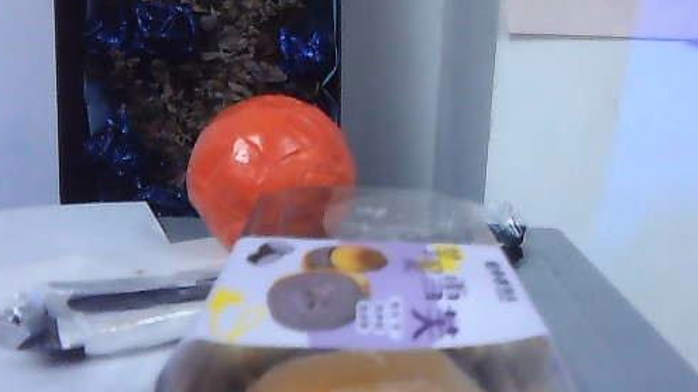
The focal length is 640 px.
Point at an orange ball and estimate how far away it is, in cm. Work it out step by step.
Pixel: (270, 143)
Endpoints: (189, 197), (333, 123)
Span in the image = √((333 - 189)² + (197 - 123)²) = 162 px
Physical span ≈ 7.5 cm
Depth = focal length × physical span / span in the image = 640 × 7.5 / 162 = 29.6 cm
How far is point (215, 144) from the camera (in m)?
0.284
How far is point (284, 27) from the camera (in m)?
0.553
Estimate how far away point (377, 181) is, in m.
0.701
